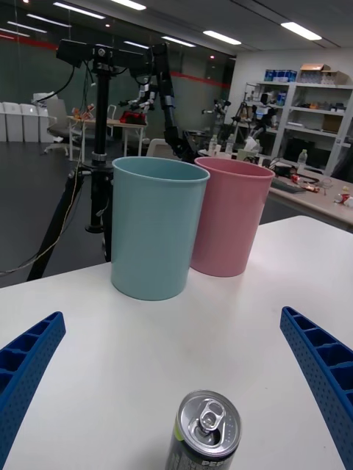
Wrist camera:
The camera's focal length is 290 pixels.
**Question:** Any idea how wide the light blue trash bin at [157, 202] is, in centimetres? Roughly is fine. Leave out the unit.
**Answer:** 14

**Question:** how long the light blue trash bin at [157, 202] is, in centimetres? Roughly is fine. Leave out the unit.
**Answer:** 27

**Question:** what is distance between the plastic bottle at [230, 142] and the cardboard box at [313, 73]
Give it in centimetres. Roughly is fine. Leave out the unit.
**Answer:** 514

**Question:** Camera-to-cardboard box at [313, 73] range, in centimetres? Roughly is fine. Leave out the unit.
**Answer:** 648

